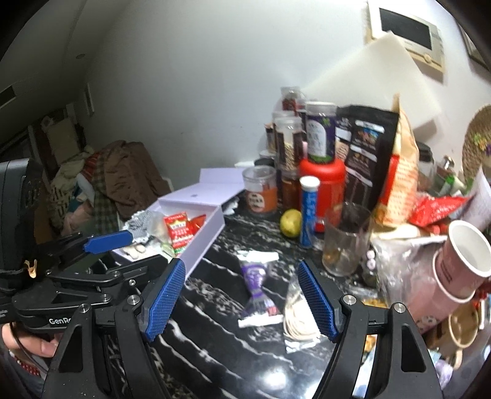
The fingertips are 186 mm off the work surface.
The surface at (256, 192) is 73 mm above the work surface.
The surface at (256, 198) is 58 mm above the work surface.
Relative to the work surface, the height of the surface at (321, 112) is 257 mm.
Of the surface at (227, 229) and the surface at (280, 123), the surface at (280, 123) is higher.
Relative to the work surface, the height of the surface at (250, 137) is 151 mm.
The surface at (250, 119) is 215 mm above the work surface.
